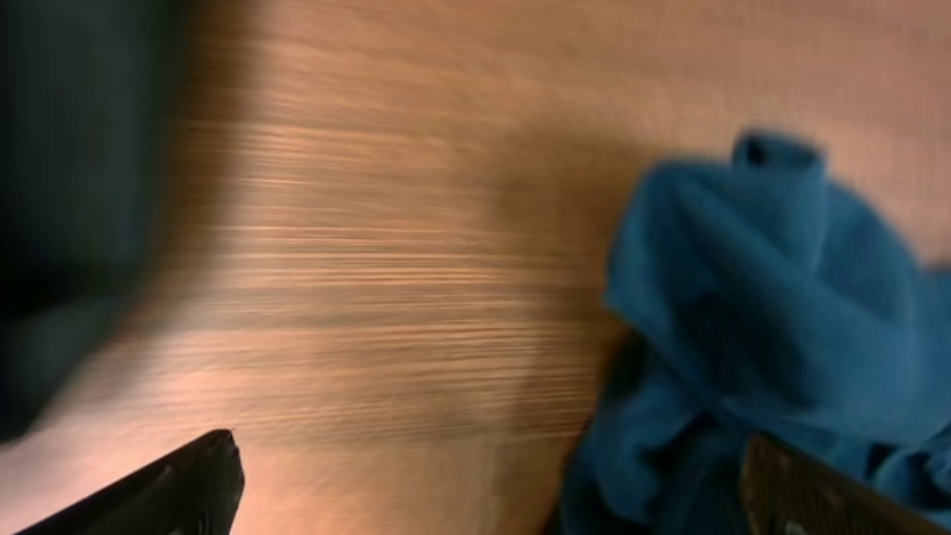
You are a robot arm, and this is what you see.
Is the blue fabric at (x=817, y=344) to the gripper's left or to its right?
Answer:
Right.
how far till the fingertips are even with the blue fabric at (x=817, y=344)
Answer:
~6.1cm.
